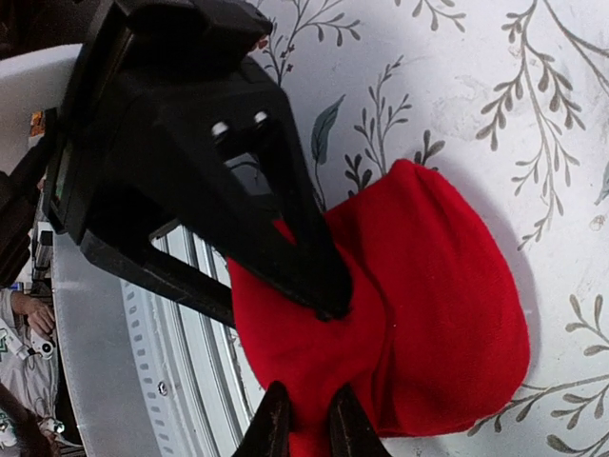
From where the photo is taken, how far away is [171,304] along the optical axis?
186 mm

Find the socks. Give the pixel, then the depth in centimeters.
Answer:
(447, 305), 8.4 centimeters

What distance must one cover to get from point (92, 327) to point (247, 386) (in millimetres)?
261

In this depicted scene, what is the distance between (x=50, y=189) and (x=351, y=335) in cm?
11.3

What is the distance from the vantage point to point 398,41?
0.11 m

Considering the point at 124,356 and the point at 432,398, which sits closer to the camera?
the point at 432,398

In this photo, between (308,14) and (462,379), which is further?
(308,14)

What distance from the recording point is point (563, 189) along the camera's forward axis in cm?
7.2

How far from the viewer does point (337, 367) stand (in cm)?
8.3

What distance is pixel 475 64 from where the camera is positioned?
88mm

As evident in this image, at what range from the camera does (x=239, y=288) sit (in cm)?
9.7

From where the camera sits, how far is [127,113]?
0.06 meters

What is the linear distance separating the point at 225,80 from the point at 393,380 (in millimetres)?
103

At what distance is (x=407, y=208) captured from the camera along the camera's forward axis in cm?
9.4

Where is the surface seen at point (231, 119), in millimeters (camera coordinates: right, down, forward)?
(-20, -28, 81)

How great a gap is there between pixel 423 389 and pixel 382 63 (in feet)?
0.37

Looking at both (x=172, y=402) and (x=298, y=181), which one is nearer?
(x=298, y=181)

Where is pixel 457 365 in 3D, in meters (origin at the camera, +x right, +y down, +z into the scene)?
(0.043, 0.039, 0.079)
